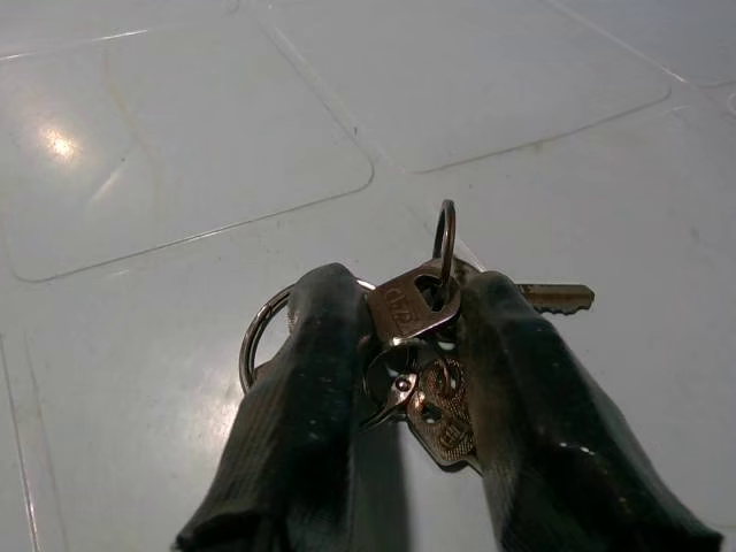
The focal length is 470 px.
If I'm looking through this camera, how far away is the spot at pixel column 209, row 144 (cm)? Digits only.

14.3

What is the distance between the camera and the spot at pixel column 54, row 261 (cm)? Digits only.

12.1

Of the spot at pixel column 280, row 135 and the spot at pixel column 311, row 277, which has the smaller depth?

spot at pixel column 311, row 277

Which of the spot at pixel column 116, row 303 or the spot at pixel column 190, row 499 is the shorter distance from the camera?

spot at pixel column 190, row 499

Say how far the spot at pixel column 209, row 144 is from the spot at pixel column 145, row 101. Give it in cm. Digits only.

3.2

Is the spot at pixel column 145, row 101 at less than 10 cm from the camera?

no

